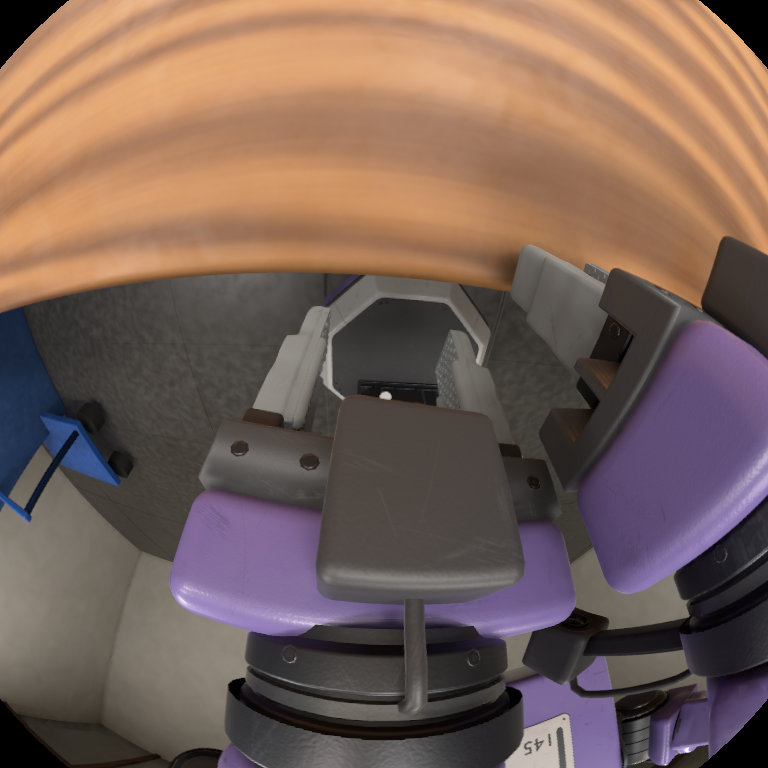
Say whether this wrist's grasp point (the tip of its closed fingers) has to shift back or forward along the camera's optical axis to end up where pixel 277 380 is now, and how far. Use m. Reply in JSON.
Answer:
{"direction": "back", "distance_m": 0.058}

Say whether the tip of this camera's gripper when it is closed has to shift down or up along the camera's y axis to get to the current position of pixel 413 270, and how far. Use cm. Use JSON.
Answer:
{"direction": "up", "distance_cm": 3.3}

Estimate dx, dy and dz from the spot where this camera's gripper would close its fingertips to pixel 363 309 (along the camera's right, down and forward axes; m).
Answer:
(-0.051, -0.157, 0.553)

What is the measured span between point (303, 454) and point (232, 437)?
0.02 metres

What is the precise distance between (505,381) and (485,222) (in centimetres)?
113.4

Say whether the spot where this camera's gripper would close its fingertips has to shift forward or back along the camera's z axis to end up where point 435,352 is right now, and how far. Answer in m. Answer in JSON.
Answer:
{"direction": "forward", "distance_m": 0.629}

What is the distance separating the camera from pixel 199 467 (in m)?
1.50

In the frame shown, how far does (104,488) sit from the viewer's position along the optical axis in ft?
5.99

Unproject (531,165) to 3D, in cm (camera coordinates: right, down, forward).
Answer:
(7.1, -10.5, 10.5)

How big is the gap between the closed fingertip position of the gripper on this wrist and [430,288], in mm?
596

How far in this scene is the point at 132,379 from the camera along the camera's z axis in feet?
3.63

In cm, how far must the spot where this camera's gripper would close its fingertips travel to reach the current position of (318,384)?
4.5

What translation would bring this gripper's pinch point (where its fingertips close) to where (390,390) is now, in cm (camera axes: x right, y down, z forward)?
(1.7, 4.1, 66.8)

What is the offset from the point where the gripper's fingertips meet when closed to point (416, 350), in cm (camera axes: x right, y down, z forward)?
(8.4, -6.5, 62.5)

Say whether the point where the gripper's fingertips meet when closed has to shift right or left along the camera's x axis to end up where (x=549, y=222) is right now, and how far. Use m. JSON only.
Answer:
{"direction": "right", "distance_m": 0.084}

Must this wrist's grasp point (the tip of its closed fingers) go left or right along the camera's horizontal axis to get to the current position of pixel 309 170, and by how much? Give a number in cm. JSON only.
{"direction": "left", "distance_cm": 3.5}

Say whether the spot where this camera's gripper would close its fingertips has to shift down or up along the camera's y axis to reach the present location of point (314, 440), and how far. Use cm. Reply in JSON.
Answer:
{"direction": "down", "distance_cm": 3.7}

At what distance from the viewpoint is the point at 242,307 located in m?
0.94

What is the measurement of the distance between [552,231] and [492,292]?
2.911 feet

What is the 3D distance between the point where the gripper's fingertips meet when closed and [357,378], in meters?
0.68
